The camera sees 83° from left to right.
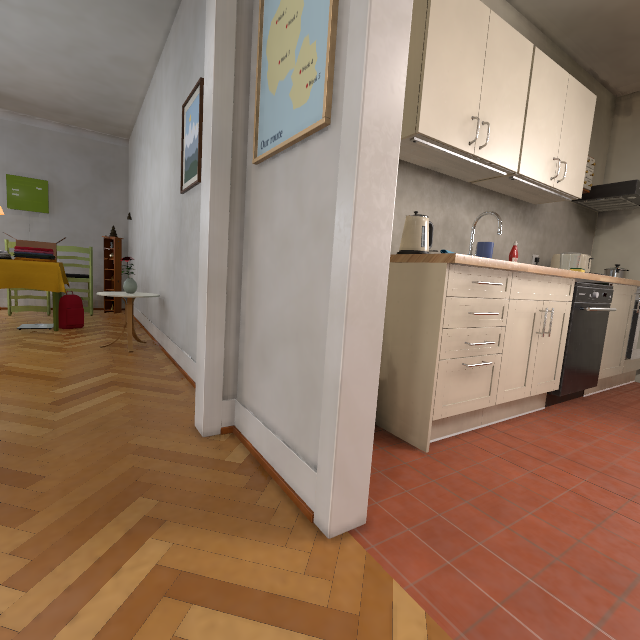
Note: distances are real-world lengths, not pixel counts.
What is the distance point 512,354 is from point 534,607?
1312 mm

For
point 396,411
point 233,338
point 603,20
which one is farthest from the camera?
point 603,20

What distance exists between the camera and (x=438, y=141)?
1.783 metres

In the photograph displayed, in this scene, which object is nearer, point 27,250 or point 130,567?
point 130,567

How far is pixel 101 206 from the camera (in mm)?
5553

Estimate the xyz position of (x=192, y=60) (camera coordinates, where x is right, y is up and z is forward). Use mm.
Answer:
(-841, 1711, 2358)

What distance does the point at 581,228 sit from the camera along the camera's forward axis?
344.6 cm

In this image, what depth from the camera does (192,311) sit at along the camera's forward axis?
2.419m

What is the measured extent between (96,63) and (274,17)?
3.266 metres

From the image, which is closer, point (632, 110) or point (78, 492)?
point (78, 492)

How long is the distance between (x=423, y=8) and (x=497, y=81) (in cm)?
59.0

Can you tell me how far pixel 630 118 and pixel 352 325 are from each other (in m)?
4.183

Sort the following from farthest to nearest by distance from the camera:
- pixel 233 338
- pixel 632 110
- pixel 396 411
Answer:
1. pixel 632 110
2. pixel 396 411
3. pixel 233 338

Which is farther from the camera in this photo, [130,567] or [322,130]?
[322,130]

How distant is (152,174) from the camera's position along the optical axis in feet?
12.304

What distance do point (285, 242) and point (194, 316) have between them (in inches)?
51.85

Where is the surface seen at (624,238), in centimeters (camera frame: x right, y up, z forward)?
(292.0, 78.1, 342.9)

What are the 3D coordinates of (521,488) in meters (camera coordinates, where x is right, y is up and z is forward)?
(0.794, -0.664, 1.410)

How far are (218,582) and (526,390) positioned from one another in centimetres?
190.7

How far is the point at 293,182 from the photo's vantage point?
1243 mm

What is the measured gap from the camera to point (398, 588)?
0.911m

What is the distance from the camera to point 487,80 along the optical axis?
1.904 metres

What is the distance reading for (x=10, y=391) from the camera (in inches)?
80.91
